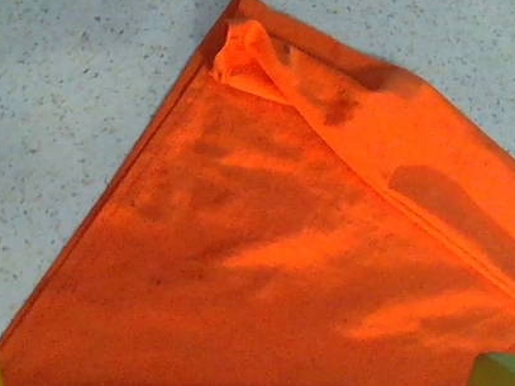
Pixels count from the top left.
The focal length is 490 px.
Tell me the gap between the fingertips and the orange cloth at (327, 273). [centimetres] Just the number.

24.8

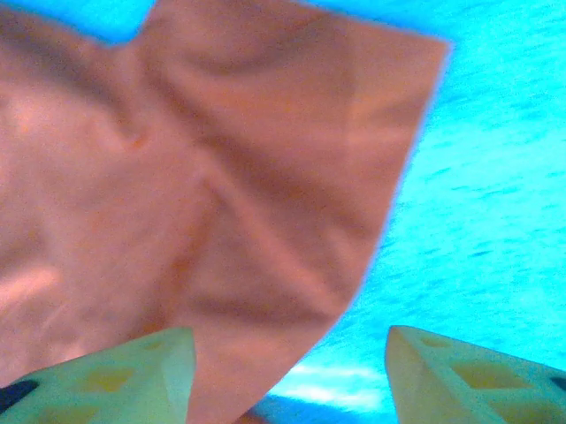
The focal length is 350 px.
Tell me the gap between the fingertips and the cloth at (220, 176). [centimetres] Just the number.

11.7

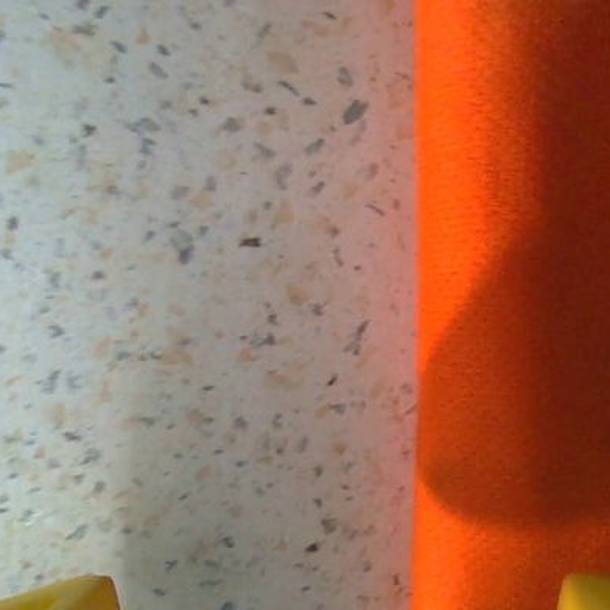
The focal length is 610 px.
Tell me the gap between the fingertips and the orange t-shirt at (607, 343). [centimetres] Just the number.

6.7

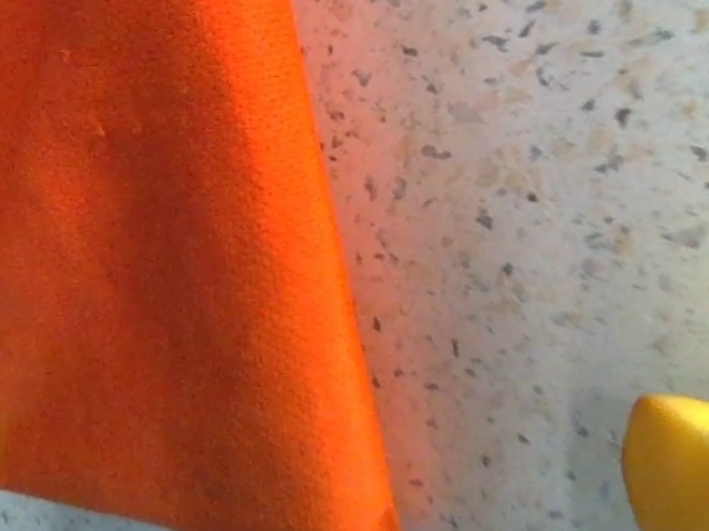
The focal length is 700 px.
Tell me the gap between the fingertips and the orange t-shirt at (81, 195). [centimetres] Just the number.

6.4

